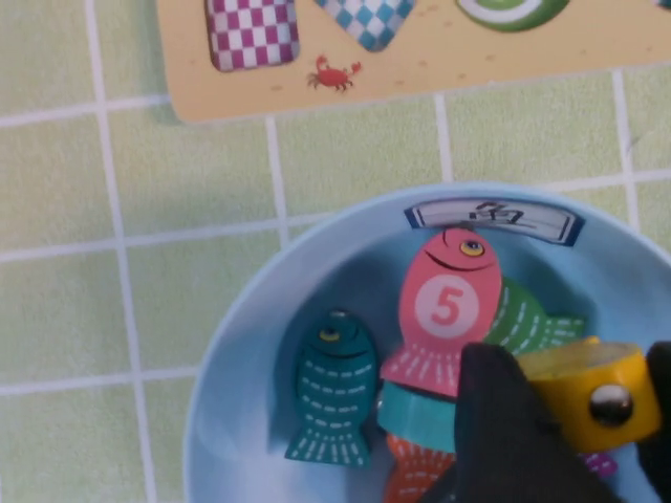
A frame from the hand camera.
- camera range to the pink fish seen at (446, 310) (cm): 15.2
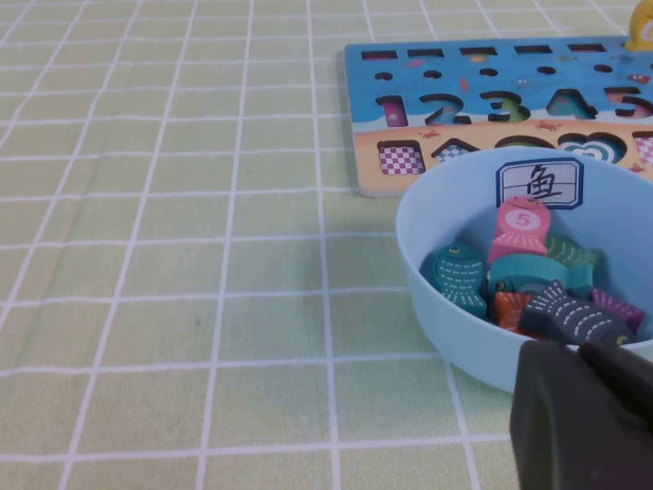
- camera range to the surface at (292, 383) (cm): 25.6
